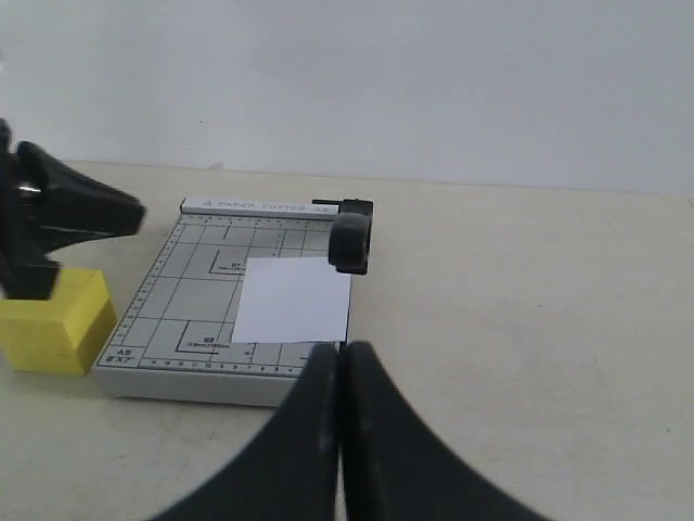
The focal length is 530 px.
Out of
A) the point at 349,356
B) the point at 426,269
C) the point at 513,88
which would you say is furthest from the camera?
the point at 513,88

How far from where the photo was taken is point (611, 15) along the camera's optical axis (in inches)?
21.90

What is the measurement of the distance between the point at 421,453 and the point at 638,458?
384 millimetres

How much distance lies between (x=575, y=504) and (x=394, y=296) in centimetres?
22.4

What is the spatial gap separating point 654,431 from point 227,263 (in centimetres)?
36.9

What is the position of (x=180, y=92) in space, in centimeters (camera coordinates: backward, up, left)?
(-65.1, 17.5, 20.0)

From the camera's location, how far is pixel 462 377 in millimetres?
436

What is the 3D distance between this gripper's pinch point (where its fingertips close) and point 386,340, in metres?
0.354

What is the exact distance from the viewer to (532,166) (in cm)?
66.8

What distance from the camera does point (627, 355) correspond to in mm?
457

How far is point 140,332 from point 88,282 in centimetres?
6.2

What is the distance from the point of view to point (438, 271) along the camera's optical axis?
1.785ft

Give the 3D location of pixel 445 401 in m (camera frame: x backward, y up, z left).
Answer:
(-0.417, -0.127, -0.077)

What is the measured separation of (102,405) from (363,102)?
16.56 inches

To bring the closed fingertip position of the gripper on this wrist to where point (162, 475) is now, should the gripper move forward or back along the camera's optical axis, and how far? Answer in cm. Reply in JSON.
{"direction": "forward", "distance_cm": 24.4}

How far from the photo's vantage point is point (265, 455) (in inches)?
2.91

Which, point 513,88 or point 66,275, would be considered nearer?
point 66,275

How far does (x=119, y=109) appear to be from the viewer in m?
0.671

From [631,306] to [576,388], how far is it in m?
0.128

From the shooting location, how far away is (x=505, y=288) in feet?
1.723

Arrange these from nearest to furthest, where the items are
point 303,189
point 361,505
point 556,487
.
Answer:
point 361,505
point 556,487
point 303,189

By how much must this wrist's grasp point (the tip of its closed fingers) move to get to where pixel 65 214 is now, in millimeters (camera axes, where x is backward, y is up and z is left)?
(-226, 47, 179)

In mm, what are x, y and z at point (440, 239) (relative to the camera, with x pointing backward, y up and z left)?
(-591, -2, -105)

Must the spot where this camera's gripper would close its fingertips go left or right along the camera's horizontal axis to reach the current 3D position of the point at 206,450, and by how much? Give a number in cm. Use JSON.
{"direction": "left", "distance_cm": 9.8}

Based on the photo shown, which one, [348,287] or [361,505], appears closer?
[361,505]

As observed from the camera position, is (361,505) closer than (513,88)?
Yes

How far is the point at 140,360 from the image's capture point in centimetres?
39.7
